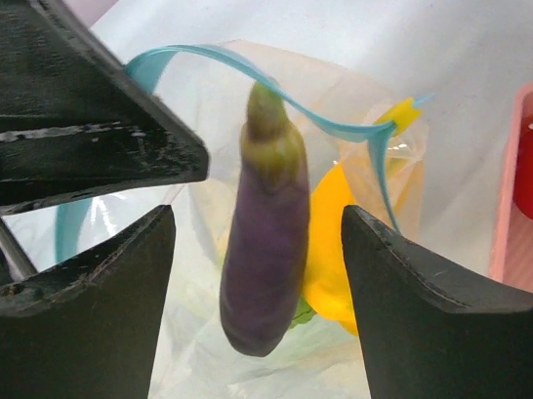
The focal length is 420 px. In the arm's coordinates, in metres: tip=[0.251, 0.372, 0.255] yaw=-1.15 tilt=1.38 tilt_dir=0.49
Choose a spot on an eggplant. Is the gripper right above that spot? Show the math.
Eggplant: pixel (266, 258)
Spot straight below the gripper: (347, 314)
Offset right in the picture ≈ -0.013 m
Offset up in the picture ≈ -0.001 m
Picture right, in the arm's axes = (cos(yaw), sin(yaw)) = (cos(-1.15), sin(-1.15)) = (0.408, -0.913)
Picture up, in the arm's axes = (-sin(yaw), cos(yaw)) = (0.913, 0.408)
Move = offset right × picture right + offset up × picture up = -0.013 × (0.408, -0.913) + (-0.001) × (0.913, 0.408) = (-0.006, 0.011) m
New position = tip + move = (0.251, 0.372) + (-0.006, 0.011) = (0.245, 0.383) m
Distance to move = √((-0.006)² + 0.011²) = 0.013 m
Lined up (within 0.02 m)? 0.013 < 0.02, so yes
